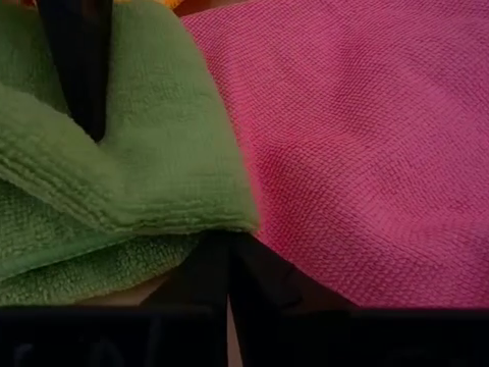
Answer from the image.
Question: Robot, how far are your fingertips from the green towel located at (76, 213)?
Options: 5 mm | 49 mm | 23 mm | 11 mm
Answer: 49 mm

Question: With depth held fixed, what translation aligns the gripper with the pink towel located at (371, 86)?
Options: right: 62 mm, down: 48 mm | left: 62 mm, down: 48 mm | left: 62 mm, up: 48 mm | right: 62 mm, up: 48 mm
Answer: right: 62 mm, up: 48 mm

Question: Robot, how far forward along the approach axis is the pink towel located at (371, 86) from your fingertips?
Options: 34 mm | 49 mm
Answer: 49 mm

